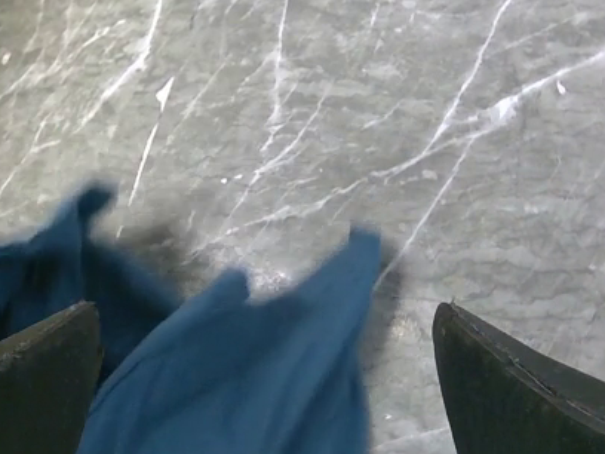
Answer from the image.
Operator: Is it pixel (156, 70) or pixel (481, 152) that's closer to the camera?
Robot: pixel (481, 152)
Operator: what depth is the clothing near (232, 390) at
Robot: 32.9 cm
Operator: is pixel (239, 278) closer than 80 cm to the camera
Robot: yes
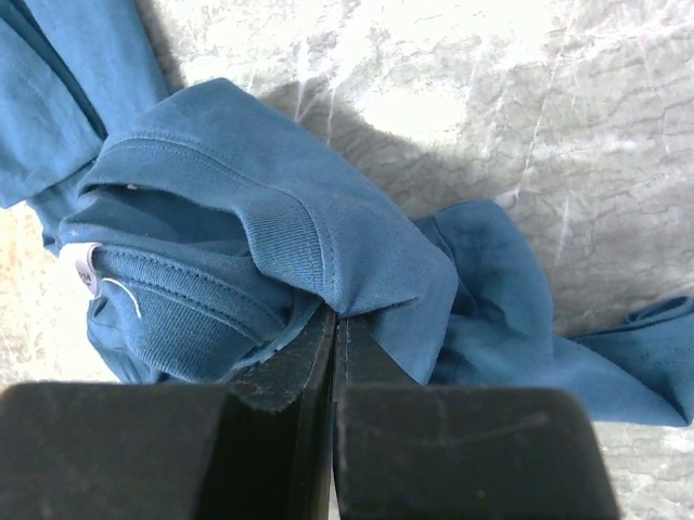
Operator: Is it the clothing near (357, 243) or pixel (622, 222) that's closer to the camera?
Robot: the clothing near (357, 243)
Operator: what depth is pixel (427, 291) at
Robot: 14.5 cm
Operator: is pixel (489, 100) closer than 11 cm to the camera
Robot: no
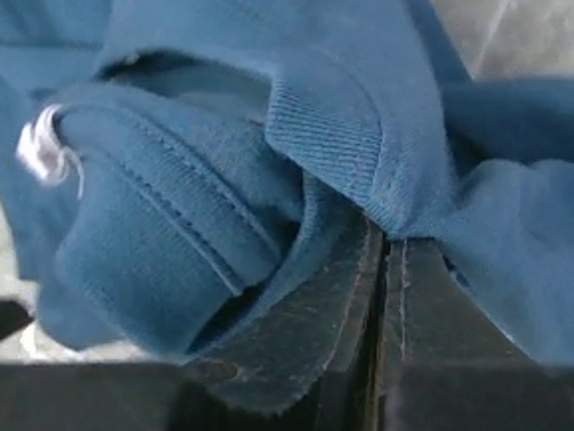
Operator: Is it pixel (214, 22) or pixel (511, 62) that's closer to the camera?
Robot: pixel (214, 22)
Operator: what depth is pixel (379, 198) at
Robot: 13.0 cm
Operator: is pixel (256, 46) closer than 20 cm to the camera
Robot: yes
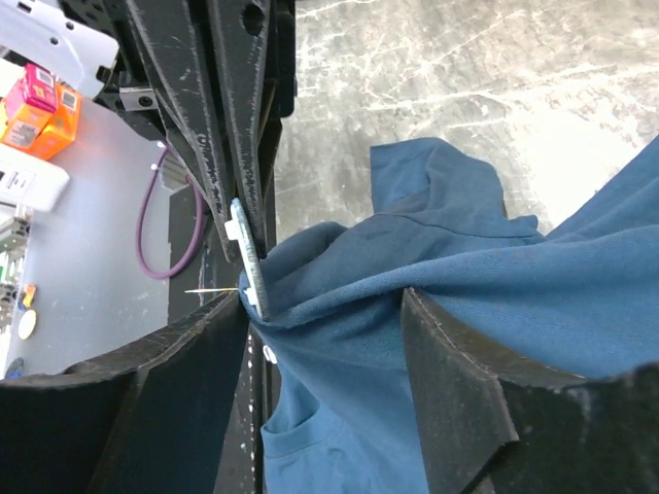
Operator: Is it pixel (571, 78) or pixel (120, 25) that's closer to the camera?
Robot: pixel (120, 25)
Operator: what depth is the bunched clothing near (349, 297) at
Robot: 14.6 cm
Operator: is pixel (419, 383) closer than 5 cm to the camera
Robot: no
